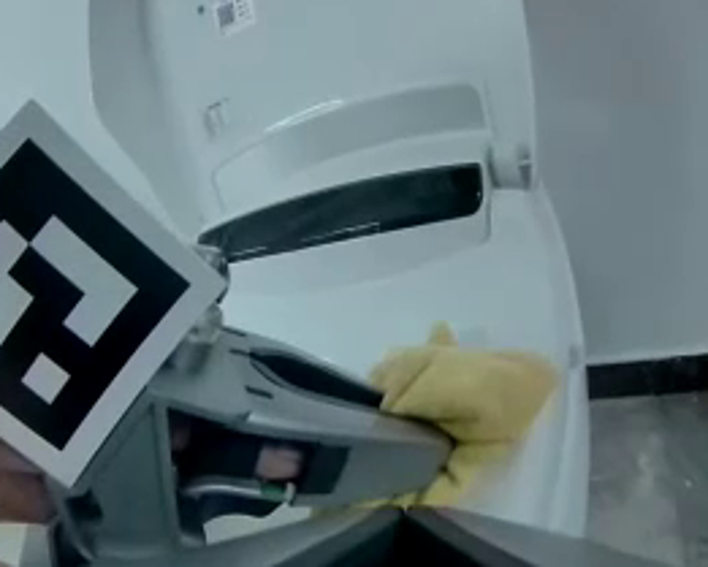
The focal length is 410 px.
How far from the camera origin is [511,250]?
10.02 inches

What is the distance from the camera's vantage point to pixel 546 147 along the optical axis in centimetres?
45.5

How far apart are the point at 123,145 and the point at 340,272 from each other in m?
0.292

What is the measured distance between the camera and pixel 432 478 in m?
0.161

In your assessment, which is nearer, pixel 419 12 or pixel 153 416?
pixel 153 416

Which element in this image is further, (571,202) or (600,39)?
(571,202)

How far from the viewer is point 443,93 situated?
0.320m

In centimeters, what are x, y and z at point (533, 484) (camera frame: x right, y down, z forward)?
(7.4, 8.4, 14.9)

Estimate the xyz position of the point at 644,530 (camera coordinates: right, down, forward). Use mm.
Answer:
(391, 336, 421)

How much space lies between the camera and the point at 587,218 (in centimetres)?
48.0

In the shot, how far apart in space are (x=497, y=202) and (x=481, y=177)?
2.1 centimetres

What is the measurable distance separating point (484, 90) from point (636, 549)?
23.08 inches

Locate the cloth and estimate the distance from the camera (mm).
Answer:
[473,389], 159 mm

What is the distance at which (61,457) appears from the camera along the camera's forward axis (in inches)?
3.20

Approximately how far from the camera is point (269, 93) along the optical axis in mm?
386

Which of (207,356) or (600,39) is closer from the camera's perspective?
(207,356)

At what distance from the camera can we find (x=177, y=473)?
117 millimetres

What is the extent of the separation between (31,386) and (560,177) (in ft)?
1.743
